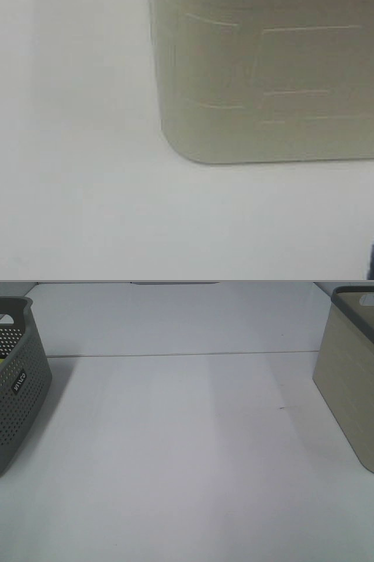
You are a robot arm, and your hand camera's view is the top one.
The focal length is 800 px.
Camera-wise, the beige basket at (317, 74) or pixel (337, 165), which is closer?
the beige basket at (317, 74)

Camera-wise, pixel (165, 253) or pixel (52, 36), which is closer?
pixel (165, 253)

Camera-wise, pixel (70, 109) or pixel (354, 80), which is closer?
pixel (354, 80)

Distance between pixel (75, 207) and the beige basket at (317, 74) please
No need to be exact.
15 cm

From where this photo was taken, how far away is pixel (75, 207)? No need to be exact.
45 cm

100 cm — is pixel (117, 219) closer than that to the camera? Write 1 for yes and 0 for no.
1

